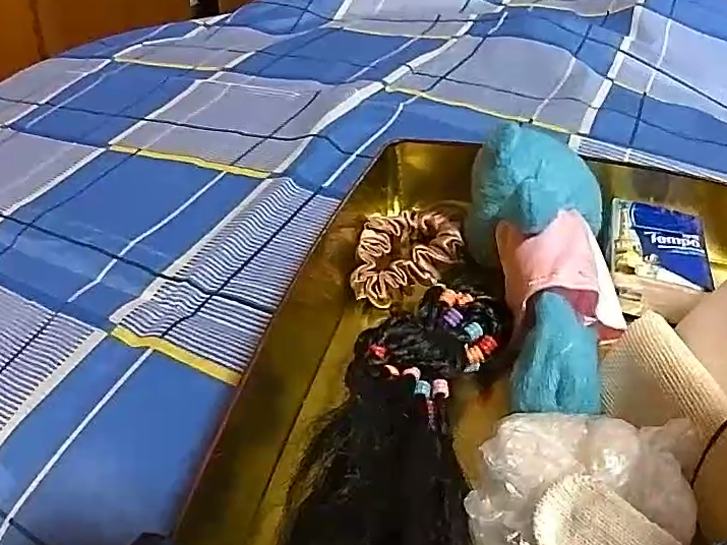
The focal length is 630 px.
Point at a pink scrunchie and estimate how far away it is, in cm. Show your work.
Pixel: (407, 250)
Endpoints: (356, 263), (458, 253)
Size in pixels = √((458 - 356)² + (263 - 253)²) = 102 px
Real size ≈ 5.1 cm
Depth = focal length · real size / size in pixels = 630 · 5.1 / 102 = 31.5 cm
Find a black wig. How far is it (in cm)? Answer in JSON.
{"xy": [381, 489], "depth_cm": 20.1}
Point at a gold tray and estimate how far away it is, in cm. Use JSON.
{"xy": [290, 357], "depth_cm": 24.4}
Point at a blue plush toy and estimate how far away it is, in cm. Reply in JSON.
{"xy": [534, 215], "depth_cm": 26.3}
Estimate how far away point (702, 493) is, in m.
0.206
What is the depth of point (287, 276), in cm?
32.8
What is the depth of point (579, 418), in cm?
21.8
